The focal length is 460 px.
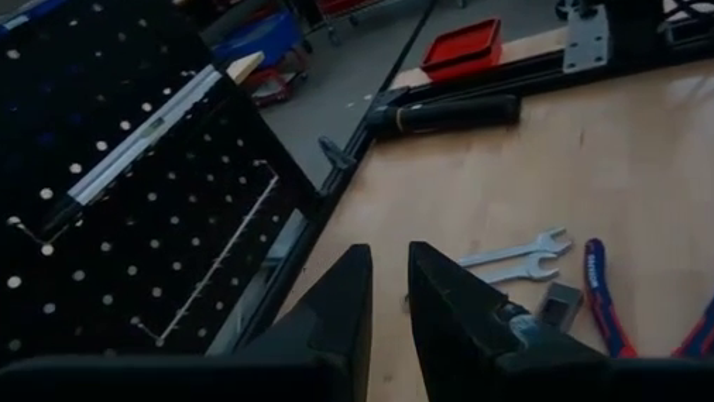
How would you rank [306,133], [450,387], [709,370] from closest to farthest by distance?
[709,370] < [450,387] < [306,133]

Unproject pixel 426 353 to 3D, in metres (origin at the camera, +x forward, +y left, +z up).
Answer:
(0.094, -0.014, -0.031)

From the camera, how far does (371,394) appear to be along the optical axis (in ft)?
1.262

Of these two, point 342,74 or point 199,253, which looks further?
point 342,74

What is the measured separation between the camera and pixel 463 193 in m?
0.519

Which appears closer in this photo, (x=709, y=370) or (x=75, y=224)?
(x=709, y=370)

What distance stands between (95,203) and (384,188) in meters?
0.337

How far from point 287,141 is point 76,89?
248.6cm

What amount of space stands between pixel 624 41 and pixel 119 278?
588 mm

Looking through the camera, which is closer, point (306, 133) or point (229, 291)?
point (229, 291)

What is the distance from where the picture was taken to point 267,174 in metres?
0.558

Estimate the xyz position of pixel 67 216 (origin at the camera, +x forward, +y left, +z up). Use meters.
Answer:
(0.351, 0.226, -0.012)

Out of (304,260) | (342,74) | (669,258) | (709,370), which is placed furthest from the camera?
(342,74)

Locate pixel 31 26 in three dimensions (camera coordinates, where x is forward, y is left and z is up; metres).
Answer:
(0.371, 0.273, 0.147)

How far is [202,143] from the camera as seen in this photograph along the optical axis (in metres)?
0.490

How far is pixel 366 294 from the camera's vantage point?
0.080m

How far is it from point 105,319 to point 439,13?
3.394 meters

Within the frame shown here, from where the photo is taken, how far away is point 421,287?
9.6cm

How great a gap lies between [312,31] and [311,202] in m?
3.782

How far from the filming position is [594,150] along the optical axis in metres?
0.473

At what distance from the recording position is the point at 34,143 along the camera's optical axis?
361 mm

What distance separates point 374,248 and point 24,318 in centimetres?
32.6

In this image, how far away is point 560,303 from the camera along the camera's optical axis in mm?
350
